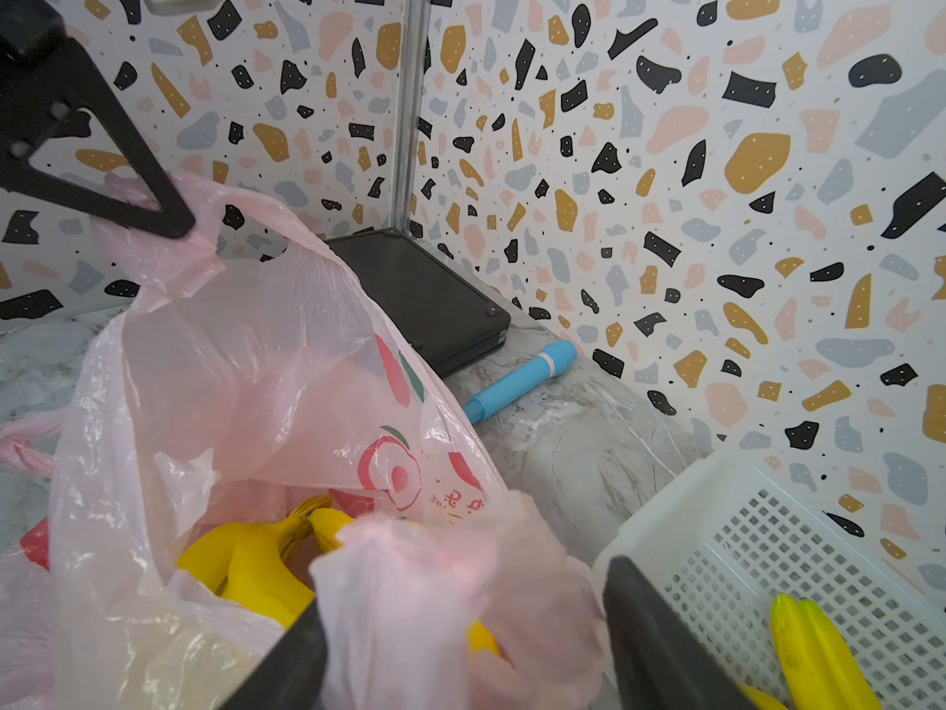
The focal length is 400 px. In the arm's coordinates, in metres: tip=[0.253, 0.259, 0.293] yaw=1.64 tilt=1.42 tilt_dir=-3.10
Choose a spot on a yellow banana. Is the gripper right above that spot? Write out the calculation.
Yellow banana: pixel (821, 669)
Going straight down, the gripper lands at: (490, 579)
Error right in the image ≈ 0.332 m
Error up in the image ≈ 0.081 m (measured in the arm's xy plane; from this camera angle, the point appears below the landing spot)
Image right, in the arm's axes = (cos(yaw), sin(yaw)) = (cos(1.64), sin(1.64)) = (-0.069, 0.998)
Image up, in the arm's axes = (-sin(yaw), cos(yaw)) = (-0.998, -0.069)
Move = error right * image right + error up * image up = 0.332 * (-0.069, 0.998) + 0.081 * (-0.998, -0.069) = (-0.104, 0.326) m
Target = tip + move = (0.253, 0.259) + (-0.104, 0.326) = (0.149, 0.585) m
Length of the move = sqrt((-0.104)^2 + 0.326^2) = 0.342 m
Lined up (within 0.02 m)? 0.342 >= 0.02, so no
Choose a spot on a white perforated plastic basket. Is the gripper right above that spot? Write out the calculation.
White perforated plastic basket: pixel (722, 541)
Going straight down, the gripper lands at: (490, 579)
Error right in the image ≈ 0.311 m
Error up in the image ≈ 0.194 m
Image right, in the arm's axes = (cos(yaw), sin(yaw)) = (cos(1.64), sin(1.64)) = (-0.069, 0.998)
Image up, in the arm's axes = (-sin(yaw), cos(yaw)) = (-0.998, -0.069)
Move = error right * image right + error up * image up = 0.311 * (-0.069, 0.998) + 0.194 * (-0.998, -0.069) = (-0.215, 0.297) m
Target = tip + move = (0.253, 0.259) + (-0.215, 0.297) = (0.038, 0.556) m
Length of the move = sqrt((-0.215)^2 + 0.297^2) = 0.367 m
Lined up (within 0.02 m)? 0.367 >= 0.02, so no
